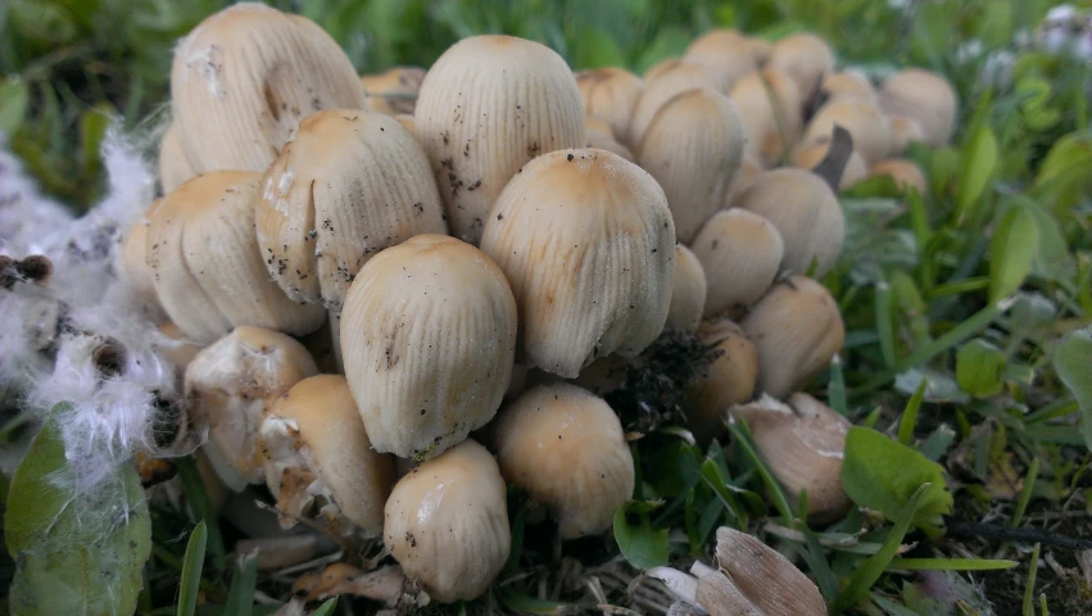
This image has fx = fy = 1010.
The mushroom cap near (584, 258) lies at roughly 125mm from the camera.
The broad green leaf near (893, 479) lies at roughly 142mm from the camera.
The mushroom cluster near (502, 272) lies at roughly 129mm from the camera.
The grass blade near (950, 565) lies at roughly 136mm from the camera.
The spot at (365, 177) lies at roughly 128mm from the camera.
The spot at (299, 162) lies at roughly 128mm from the camera.
